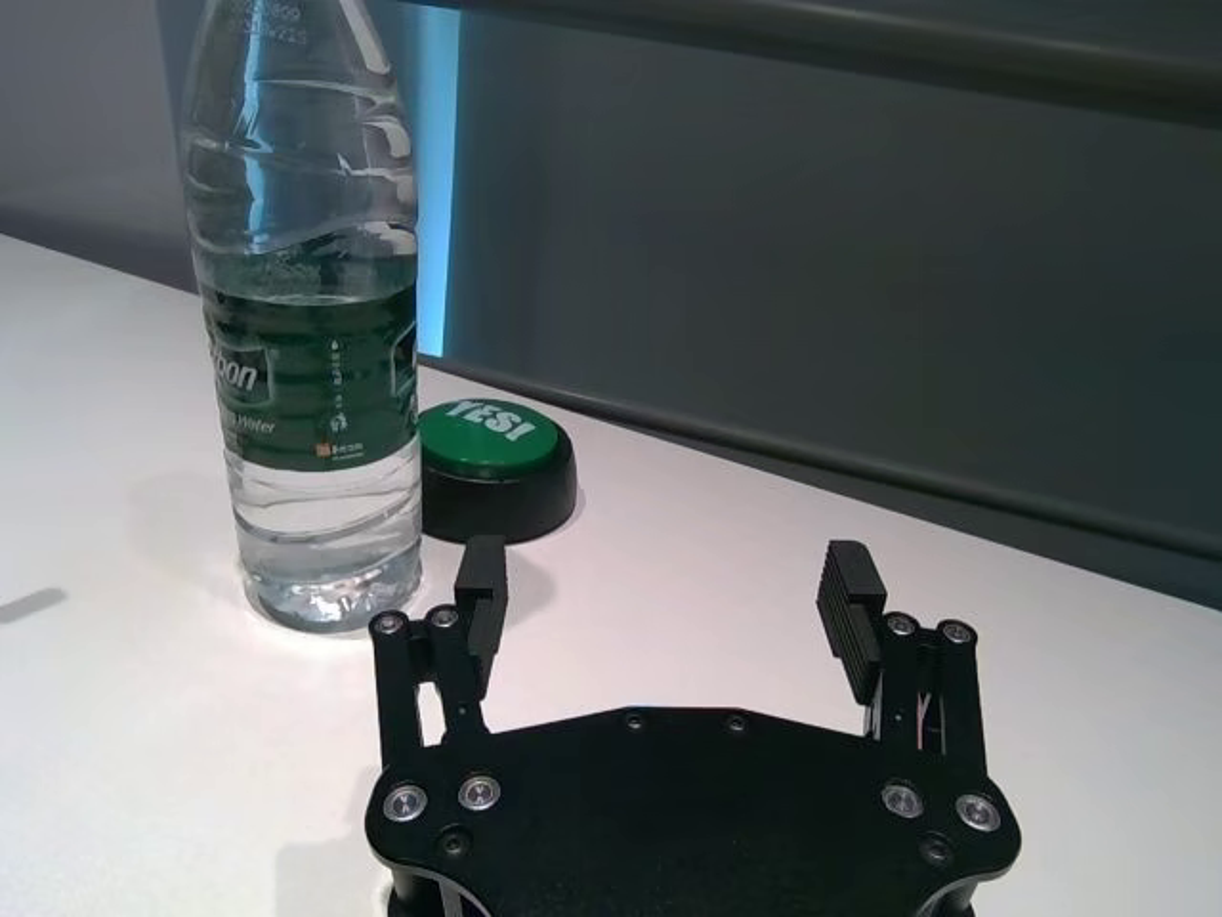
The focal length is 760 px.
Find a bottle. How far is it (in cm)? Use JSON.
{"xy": [298, 180], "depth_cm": 18.8}
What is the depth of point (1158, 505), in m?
0.645
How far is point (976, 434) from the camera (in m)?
0.671
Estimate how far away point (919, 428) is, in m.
0.689
